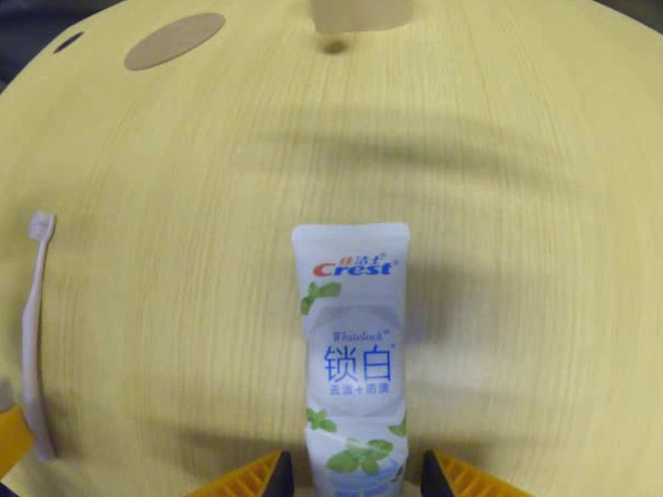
(1) Estimate how far from the lens the toothpaste @ [353, 388] is. [centimeters]
Solution: It's 10.4 centimetres away.
(2) Please tell me whether the surface at [91, 179] or the surface at [648, 278] is farther from the camera.
Solution: The surface at [91, 179] is further.
(3) Checking: how far is the surface at [378, 130] from my camera right now (centimeters)?
Solution: It's 16.1 centimetres away.
(4) Find the distance between the surface at [440, 409] and the camera. [centimeters]
Solution: Estimated at 12.1 centimetres.
(5) the surface at [375, 317] further than 26 centimetres from cam
True or false?
Solution: false
(6) What's the camera's distance to the surface at [437, 423] (centimeters)?
Solution: Approximately 11.9 centimetres.
(7) Using depth, how far is the toothpaste @ [353, 388] from the surface at [648, 278] (centimeters)?
Solution: roughly 16.1 centimetres
